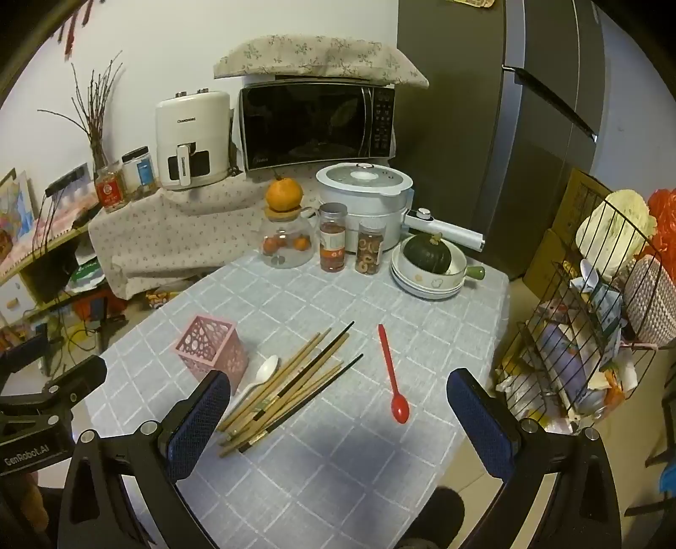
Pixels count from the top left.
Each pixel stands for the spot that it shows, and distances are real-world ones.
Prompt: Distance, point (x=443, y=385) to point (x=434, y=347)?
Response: 7.7 cm

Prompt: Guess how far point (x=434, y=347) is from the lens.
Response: 44.3 cm

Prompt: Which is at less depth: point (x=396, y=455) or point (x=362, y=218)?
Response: point (x=396, y=455)

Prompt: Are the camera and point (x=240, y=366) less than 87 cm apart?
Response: yes

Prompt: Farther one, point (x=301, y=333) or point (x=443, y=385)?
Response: point (x=301, y=333)

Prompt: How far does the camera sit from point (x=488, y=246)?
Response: 72.9 cm

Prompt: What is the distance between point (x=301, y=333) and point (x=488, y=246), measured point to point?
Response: 64.8 cm

